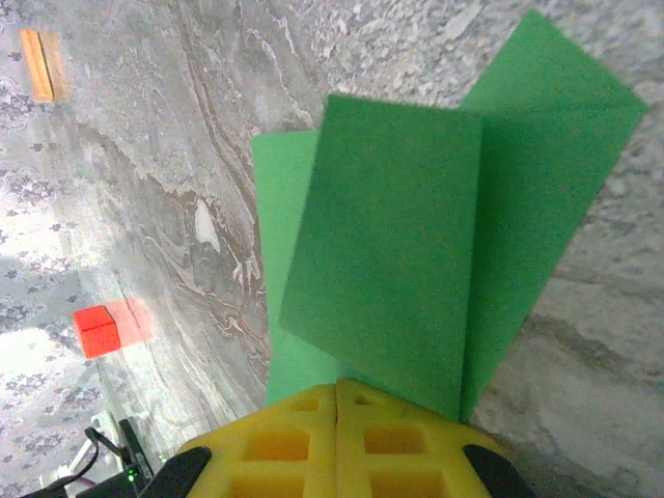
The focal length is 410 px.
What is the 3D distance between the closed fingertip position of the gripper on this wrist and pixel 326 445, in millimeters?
29

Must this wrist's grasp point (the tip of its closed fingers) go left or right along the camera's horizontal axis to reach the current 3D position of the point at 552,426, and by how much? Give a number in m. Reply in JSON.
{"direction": "right", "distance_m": 0.031}

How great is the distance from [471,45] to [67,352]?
760 millimetres

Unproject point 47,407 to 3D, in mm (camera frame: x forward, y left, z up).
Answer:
(642, 458, -253)

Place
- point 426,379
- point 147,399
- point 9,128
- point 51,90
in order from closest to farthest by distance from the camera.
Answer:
point 426,379, point 147,399, point 51,90, point 9,128

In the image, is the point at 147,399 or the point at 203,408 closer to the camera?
the point at 203,408

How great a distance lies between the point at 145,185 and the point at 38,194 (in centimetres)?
50.1

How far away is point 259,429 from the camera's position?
7.1cm

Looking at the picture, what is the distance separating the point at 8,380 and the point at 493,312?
767 mm

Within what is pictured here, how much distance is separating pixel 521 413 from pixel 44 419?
0.801 metres

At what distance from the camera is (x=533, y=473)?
0.203 feet

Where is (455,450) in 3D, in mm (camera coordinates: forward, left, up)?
(62, -19, -31)

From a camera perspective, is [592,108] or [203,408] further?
[203,408]

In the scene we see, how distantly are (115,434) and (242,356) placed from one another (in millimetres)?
502

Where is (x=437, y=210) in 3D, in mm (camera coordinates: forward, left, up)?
(56, -14, 5)

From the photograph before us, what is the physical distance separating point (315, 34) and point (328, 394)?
73 mm

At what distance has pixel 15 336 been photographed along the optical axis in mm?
594

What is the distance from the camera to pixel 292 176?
95mm

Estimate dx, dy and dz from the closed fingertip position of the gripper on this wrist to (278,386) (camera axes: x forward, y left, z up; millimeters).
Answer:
(24, 17, -4)

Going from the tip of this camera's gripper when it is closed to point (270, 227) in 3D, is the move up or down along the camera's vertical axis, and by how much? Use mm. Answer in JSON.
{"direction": "up", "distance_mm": 41}

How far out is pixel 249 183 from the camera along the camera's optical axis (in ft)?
0.374

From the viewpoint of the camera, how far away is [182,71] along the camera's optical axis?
13.5cm

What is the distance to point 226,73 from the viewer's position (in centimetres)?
11.2

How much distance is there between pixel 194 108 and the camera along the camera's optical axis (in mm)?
134

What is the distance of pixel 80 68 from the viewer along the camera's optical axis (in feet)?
0.878

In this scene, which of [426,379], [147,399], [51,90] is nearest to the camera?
[426,379]
